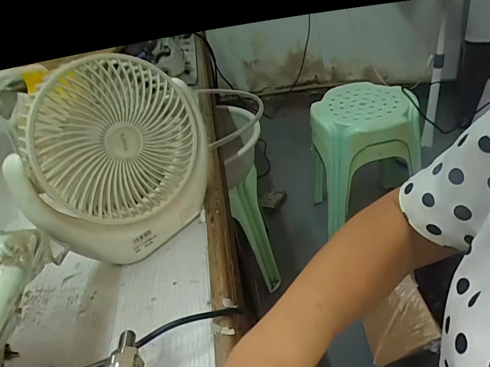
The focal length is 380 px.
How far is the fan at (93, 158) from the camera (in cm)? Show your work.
Opposite edges: (111, 53), (110, 263)
Actual span ≈ 23.1 cm
Span in pixels = √((111 − 110)² + (263 − 53)²) = 210 px
Depth = focal length × actual span / span in pixels = 380 × 23.1 / 210 = 41.8 cm
